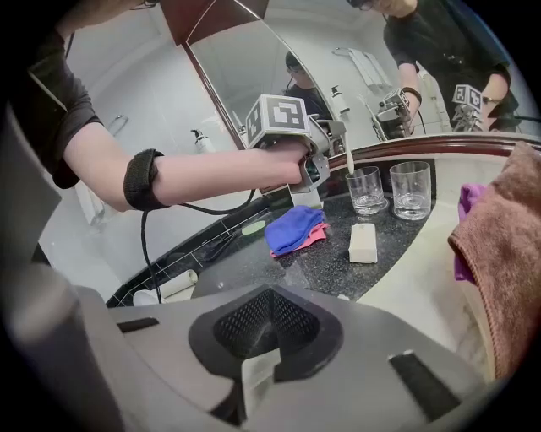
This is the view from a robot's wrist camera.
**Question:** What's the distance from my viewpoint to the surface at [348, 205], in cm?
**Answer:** Around 33.5 cm.

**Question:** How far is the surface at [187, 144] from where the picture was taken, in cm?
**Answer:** Depth: 45.5 cm.

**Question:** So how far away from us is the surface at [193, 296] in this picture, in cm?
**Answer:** Estimated at 28.4 cm.

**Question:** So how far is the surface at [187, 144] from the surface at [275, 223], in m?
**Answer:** About 0.518 m.

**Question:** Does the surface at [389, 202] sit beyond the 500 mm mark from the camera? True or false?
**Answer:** false

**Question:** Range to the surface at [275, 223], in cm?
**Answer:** The camera is 39.9 cm from the surface at [275, 223].

